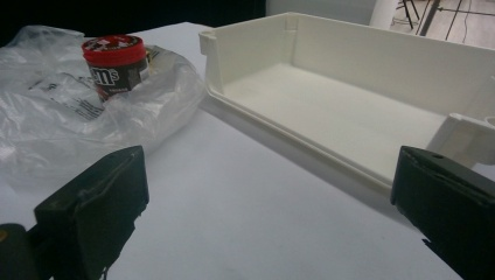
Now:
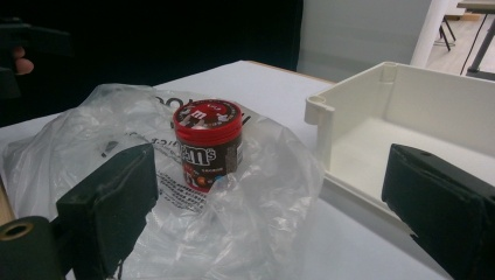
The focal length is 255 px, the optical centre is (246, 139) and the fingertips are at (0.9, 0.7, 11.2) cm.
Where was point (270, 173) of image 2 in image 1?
[157, 85]
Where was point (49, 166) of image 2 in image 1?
out of view
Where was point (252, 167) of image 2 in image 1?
[144, 82]
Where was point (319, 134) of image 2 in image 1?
[207, 61]
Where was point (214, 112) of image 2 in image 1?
[117, 40]
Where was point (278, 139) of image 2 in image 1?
[173, 64]
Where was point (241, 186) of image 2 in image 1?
[131, 94]
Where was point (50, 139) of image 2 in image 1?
out of view
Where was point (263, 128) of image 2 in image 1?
[166, 59]
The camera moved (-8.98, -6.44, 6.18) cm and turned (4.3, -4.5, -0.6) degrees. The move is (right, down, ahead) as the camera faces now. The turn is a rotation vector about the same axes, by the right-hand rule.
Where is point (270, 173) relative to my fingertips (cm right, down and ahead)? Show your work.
Match in image 1: (157, 85)
Lens distortion: small
Without the rotation = (157, 85) rotated by (-4.3, 4.5, 0.6) degrees = (180, 105)
Shift in x = 180 - 270 = -90 px
Pixels from centre = 180 - 246 = -66 px
Depth = (focal length × move right - pixels from centre × move ahead) / shift = (255 × (-8.98) - (-66) × 6.18) / (-90) = (-2289.9 - (-407.88)) / (-90) = -1882.02 / (-90) = 20.9 cm
Right of the camera = (x - centre x) × depth / focal length = (270 - 246) × 20.9 / 255 = 2.0 cm
Down from the camera = (y - centre y) × depth / focal length = (173 - 139) × 20.9 / 255 = 2.8 cm
Offset = (right, down, depth) - fingertips = (2.0, 2.8, 20.9) - (0.9, 0.7, 11.2) = (1.1, 2.1, 9.7) cm
If I closed now, would that point be between the fingertips? no
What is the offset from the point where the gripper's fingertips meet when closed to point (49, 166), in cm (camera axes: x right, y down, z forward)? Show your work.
Match in image 1: out of view, so can't triangulate
Depth by eye ≈ 22.1 cm
Right of the camera ≈ -17.3 cm
Down from the camera ≈ 2.3 cm
Offset = (right, down, depth) - fingertips = (-17.3, 2.3, 22.1) - (0.9, 0.7, 11.2) = (-18.2, 1.6, 10.9) cm
If I closed now, would that point be between the fingertips? no
